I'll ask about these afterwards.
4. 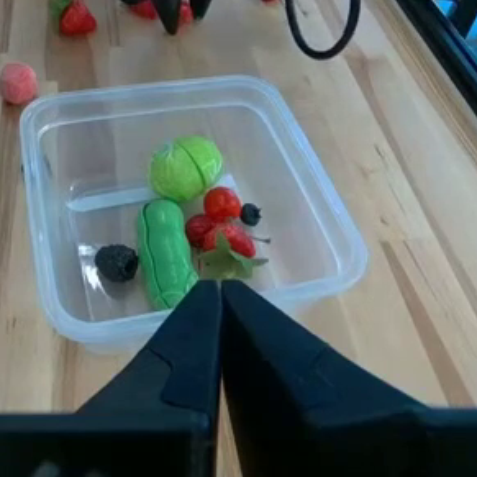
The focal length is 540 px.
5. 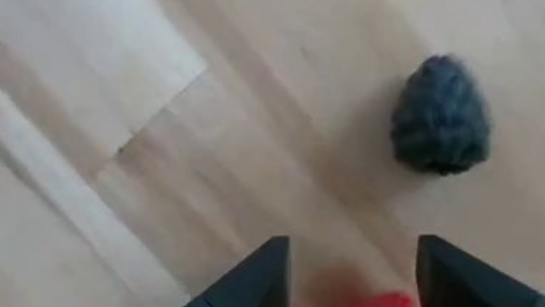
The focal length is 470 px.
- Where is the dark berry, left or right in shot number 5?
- right
